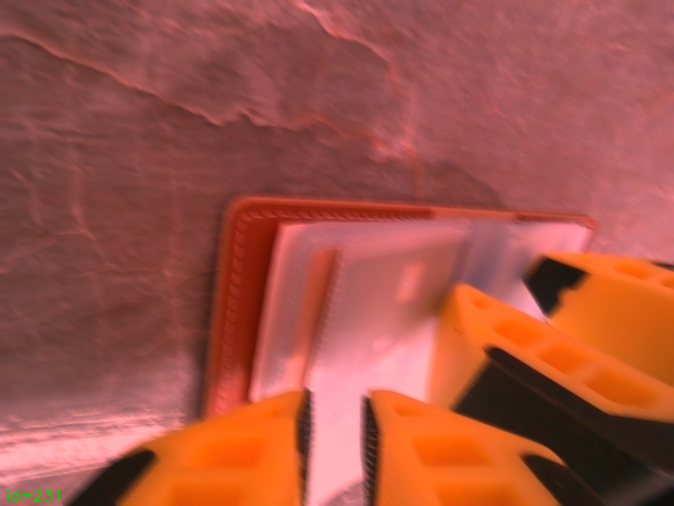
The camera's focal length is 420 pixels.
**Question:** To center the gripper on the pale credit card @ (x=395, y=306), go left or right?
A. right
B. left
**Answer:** A

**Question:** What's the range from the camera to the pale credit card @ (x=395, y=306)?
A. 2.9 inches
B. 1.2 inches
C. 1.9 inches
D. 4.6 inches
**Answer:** D

